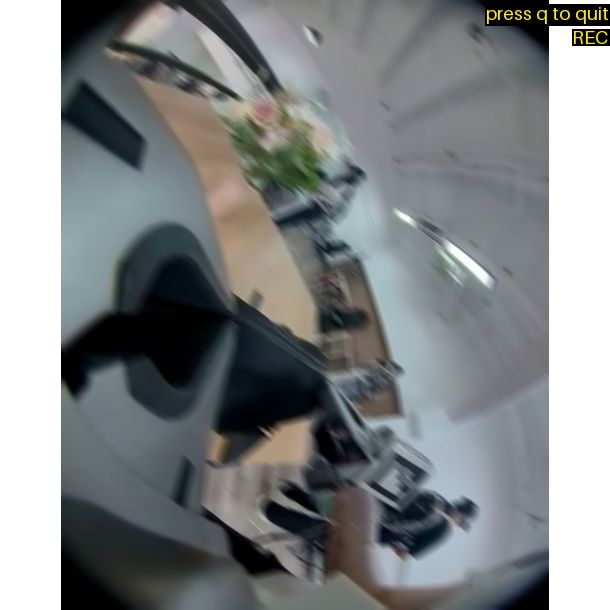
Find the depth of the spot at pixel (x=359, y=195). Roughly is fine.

4.6 m.

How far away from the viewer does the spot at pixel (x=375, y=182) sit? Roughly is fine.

4.2 m.

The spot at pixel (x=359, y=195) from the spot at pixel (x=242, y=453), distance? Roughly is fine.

6.2 m.

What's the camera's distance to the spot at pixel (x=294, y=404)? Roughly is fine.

0.2 m.

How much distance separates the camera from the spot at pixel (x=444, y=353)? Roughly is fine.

2.3 m.

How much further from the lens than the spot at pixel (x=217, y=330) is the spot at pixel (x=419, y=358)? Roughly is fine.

2.4 m.

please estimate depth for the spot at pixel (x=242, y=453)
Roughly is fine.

0.2 m.

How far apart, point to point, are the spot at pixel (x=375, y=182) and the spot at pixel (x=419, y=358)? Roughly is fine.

5.2 m.

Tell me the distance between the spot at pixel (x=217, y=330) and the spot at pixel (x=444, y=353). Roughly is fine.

3.5 m.

